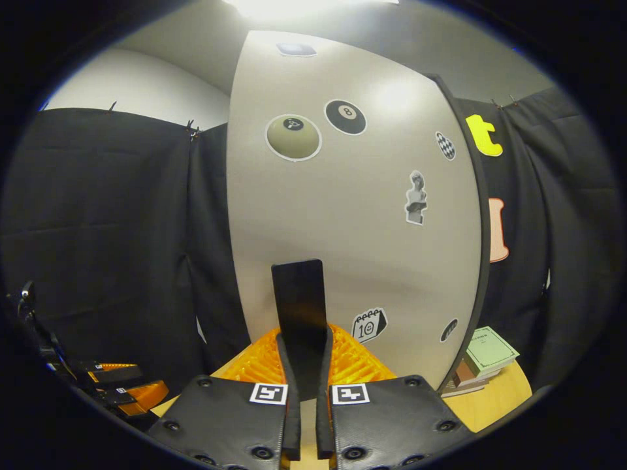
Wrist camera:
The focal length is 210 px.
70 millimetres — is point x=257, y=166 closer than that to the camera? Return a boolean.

false

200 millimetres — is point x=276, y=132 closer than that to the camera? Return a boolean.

true

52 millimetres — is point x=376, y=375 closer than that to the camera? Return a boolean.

false

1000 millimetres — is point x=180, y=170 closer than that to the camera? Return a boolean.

true

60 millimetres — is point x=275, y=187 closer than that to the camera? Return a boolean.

false

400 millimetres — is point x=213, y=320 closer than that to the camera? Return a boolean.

false

